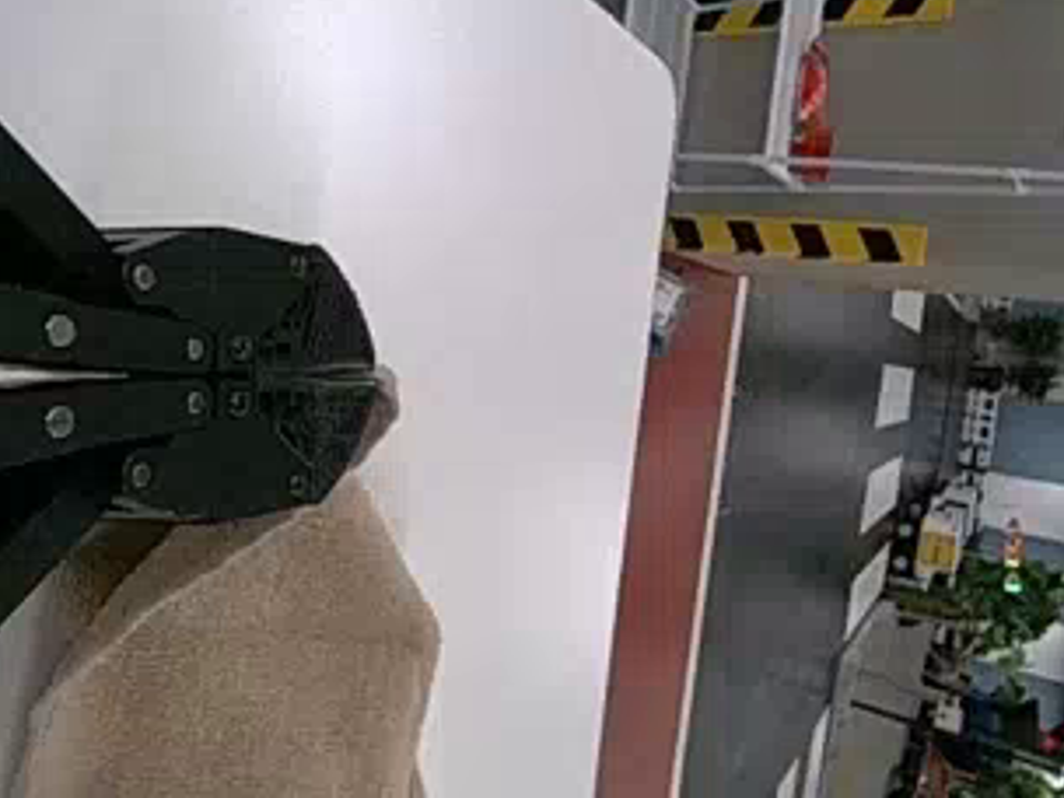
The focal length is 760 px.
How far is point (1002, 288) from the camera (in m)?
2.35
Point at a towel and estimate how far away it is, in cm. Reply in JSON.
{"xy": [253, 656], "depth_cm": 28.1}
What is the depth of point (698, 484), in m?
3.02
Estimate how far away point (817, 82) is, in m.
1.87
